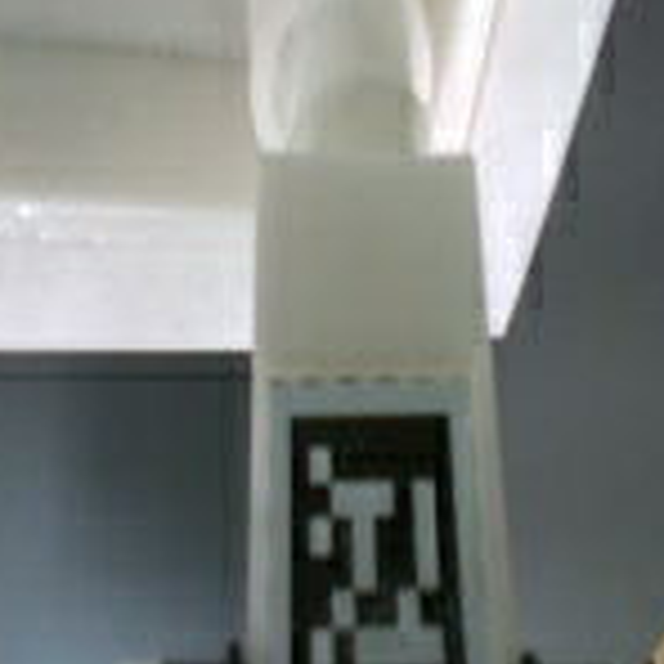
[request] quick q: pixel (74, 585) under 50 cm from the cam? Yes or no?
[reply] Yes
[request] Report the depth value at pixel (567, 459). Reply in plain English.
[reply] I'd say 25.2 cm.
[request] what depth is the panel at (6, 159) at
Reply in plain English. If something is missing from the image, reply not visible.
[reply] Roughly 13.8 cm.
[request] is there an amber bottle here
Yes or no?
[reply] No
